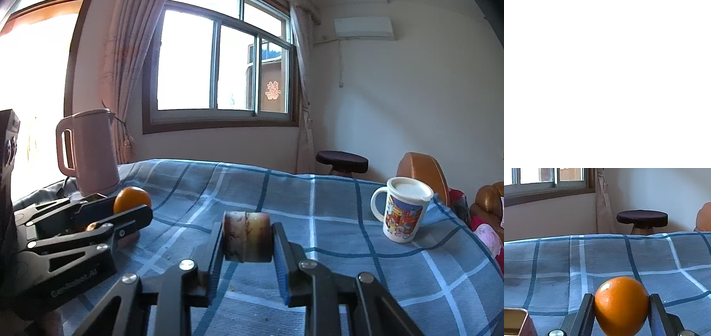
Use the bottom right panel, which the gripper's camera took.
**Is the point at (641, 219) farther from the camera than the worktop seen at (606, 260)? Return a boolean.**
true

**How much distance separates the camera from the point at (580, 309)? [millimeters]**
It's 100 millimeters away.

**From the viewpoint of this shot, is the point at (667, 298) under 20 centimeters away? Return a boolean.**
false

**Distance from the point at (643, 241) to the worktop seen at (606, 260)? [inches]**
I get 4.1 inches.

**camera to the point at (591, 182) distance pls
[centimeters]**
Around 234.3 centimeters.

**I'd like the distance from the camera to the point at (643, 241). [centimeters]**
It's roughly 43.5 centimeters from the lens.

